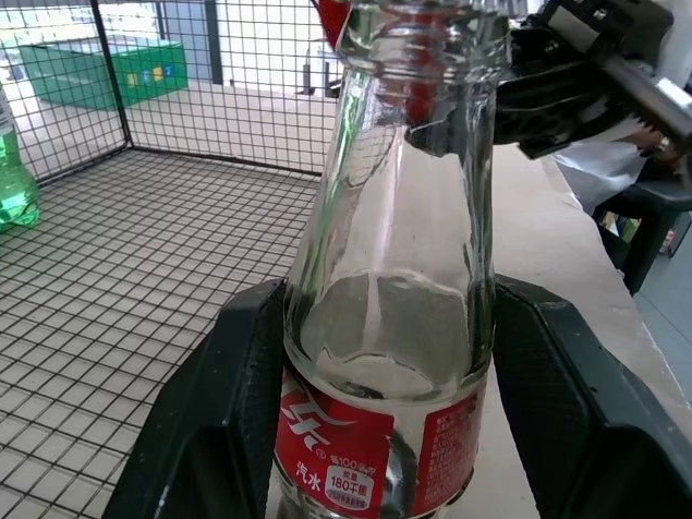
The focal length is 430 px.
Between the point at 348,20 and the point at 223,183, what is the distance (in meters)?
0.35

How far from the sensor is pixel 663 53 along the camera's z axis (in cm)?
15.1

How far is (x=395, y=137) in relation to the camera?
0.08 meters

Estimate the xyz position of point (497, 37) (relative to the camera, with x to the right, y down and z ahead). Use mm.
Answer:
(26, -38, 74)

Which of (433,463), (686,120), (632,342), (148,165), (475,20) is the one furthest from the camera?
(148,165)

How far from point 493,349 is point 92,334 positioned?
22.6 centimetres

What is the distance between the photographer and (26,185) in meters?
0.31

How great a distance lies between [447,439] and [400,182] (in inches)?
2.13

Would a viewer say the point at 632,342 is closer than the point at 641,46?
No

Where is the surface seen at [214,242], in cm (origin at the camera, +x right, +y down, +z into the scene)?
(-9.9, -1.2, 32.2)

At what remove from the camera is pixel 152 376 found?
0.21 meters

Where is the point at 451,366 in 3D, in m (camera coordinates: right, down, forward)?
(0.021, 0.021, 0.085)

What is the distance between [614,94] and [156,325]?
0.803 feet

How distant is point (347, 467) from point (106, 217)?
33.2 centimetres

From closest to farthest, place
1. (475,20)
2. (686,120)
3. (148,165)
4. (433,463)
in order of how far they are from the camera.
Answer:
(475,20) → (433,463) → (686,120) → (148,165)

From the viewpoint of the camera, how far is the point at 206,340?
2.92 inches

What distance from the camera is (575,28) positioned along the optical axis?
150mm

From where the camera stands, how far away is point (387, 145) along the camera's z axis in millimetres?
80

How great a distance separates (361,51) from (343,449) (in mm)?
77

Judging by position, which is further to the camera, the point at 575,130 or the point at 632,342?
the point at 632,342

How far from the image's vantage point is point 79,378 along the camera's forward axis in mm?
212

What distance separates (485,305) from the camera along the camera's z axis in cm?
8.7

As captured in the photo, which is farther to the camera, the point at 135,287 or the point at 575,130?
the point at 135,287
